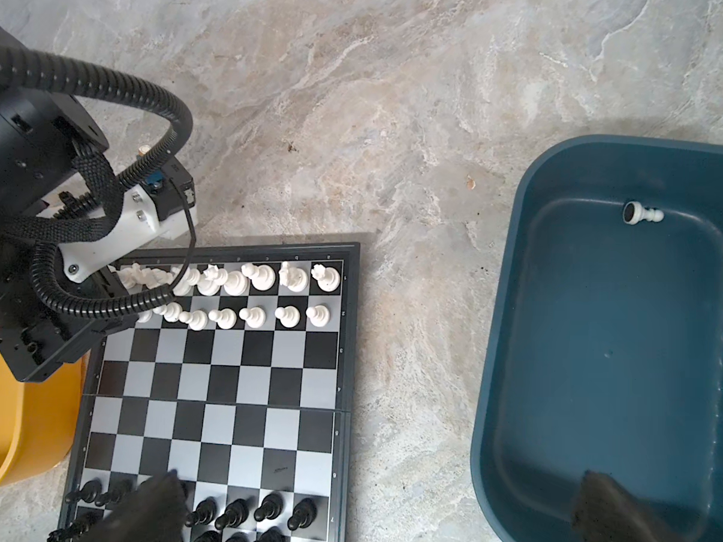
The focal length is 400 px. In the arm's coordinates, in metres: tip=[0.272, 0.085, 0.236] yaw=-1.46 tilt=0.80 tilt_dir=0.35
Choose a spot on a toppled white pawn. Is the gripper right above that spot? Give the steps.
Toppled white pawn: pixel (327, 277)
Spot straight below the gripper: (443, 430)
Gap right in the image ~ -0.084 m
Gap up in the image ~ 0.108 m
Image right, in the arm's axes = (cos(yaw), sin(yaw)) = (cos(-1.46), sin(-1.46)) = (0.111, -0.994)
Image up, in the arm's axes = (-sin(yaw), cos(yaw)) = (0.994, 0.111)
Move = gap right * image right + gap up * image up = -0.084 * (0.111, -0.994) + 0.108 * (0.994, 0.111) = (0.098, 0.095) m
New position = tip + move = (0.272, 0.085) + (0.098, 0.095) = (0.370, 0.180) m
Distance to move = sqrt(0.098**2 + 0.095**2) = 0.136 m
Lined up (within 0.02 m)? 0.136 >= 0.02, so no
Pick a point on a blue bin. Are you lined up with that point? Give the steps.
Blue bin: pixel (655, 354)
Spot straight below the gripper: (443, 430)
Gap right in the image ~ 0.153 m
Gap up in the image ~ 0.048 m
Image right, in the arm's axes = (cos(yaw), sin(yaw)) = (cos(-1.46), sin(-1.46)) = (0.111, -0.994)
Image up, in the arm's axes = (-sin(yaw), cos(yaw)) = (0.994, 0.111)
Move = gap right * image right + gap up * image up = 0.153 * (0.111, -0.994) + 0.048 * (0.994, 0.111) = (0.065, -0.147) m
New position = tip + move = (0.272, 0.085) + (0.065, -0.147) = (0.337, -0.062) m
Distance to move = sqrt(0.065**2 + (-0.147)**2) = 0.161 m
Lined up (within 0.02 m)? 0.161 >= 0.02, so no
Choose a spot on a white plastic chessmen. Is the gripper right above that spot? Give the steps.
White plastic chessmen: pixel (287, 315)
Spot straight below the gripper: (443, 430)
Gap right in the image ~ -0.114 m
Gap up in the image ~ 0.080 m
Image right, in the arm's axes = (cos(yaw), sin(yaw)) = (cos(-1.46), sin(-1.46)) = (0.111, -0.994)
Image up, in the arm's axes = (-sin(yaw), cos(yaw)) = (0.994, 0.111)
Move = gap right * image right + gap up * image up = -0.114 * (0.111, -0.994) + 0.080 * (0.994, 0.111) = (0.067, 0.122) m
New position = tip + move = (0.272, 0.085) + (0.067, 0.122) = (0.339, 0.207) m
Distance to move = sqrt(0.067**2 + 0.122**2) = 0.139 m
Lined up (within 0.02 m)? 0.139 >= 0.02, so no
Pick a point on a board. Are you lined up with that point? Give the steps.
Board: pixel (227, 407)
Spot straight below the gripper: (443, 430)
Gap right in the image ~ -0.169 m
Gap up in the image ~ 0.017 m
Image right, in the arm's axes = (cos(yaw), sin(yaw)) = (cos(-1.46), sin(-1.46)) = (0.111, -0.994)
Image up, in the arm's axes = (-sin(yaw), cos(yaw)) = (0.994, 0.111)
Move = gap right * image right + gap up * image up = -0.169 * (0.111, -0.994) + 0.017 * (0.994, 0.111) = (-0.002, 0.170) m
New position = tip + move = (0.272, 0.085) + (-0.002, 0.170) = (0.270, 0.255) m
Distance to move = sqrt((-0.002)**2 + 0.170**2) = 0.170 m
Lined up (within 0.02 m)? 0.170 >= 0.02, so no
